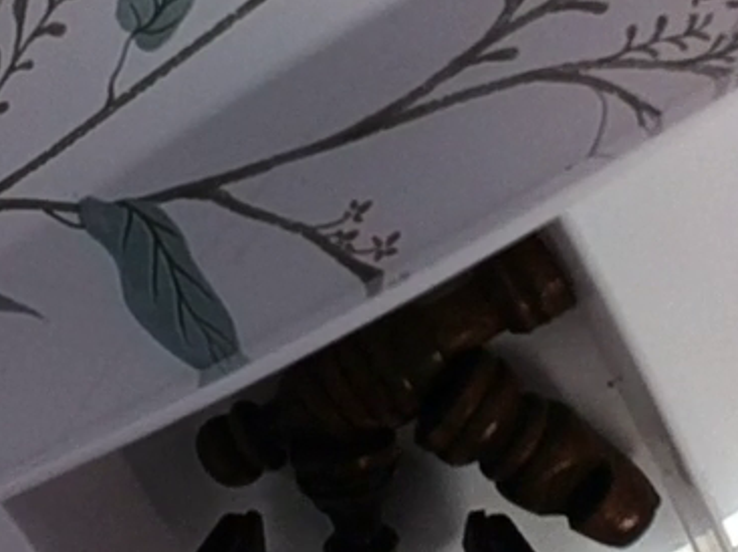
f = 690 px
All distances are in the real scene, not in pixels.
* **measured distance the spot at (31, 494) to the spot at (329, 59):** 3.1 inches.
* **lens-to-spot at (31, 494) distance:** 3.4 inches.
* **the spot at (329, 59) z distance from camera:** 3.9 inches.
* **the spot at (218, 500) camera distance:** 4.3 inches.
* **the spot at (128, 222) / the spot at (293, 23) distance:** 1.6 inches.
* **distance between the spot at (87, 438) and the spot at (37, 174):** 1.9 inches.
* **distance from camera to the spot at (293, 23):** 3.9 inches.
